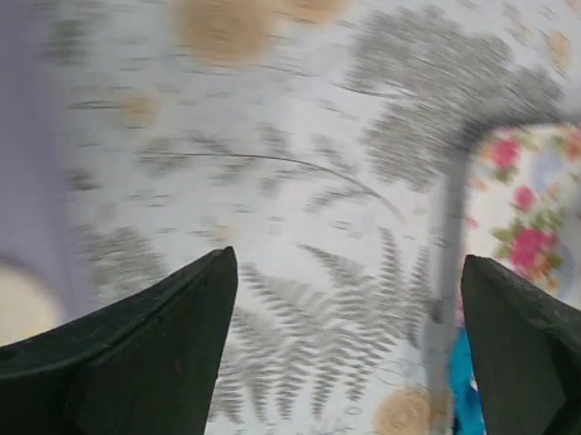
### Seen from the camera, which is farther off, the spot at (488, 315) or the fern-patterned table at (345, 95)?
The fern-patterned table at (345, 95).

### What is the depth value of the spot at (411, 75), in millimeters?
Around 258 mm.

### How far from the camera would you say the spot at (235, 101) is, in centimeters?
Around 23.9 cm.

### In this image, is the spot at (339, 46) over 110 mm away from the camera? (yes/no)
Yes.

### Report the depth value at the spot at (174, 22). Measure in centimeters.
Around 22.4 cm.

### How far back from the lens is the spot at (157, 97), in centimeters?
Around 23.0 cm.

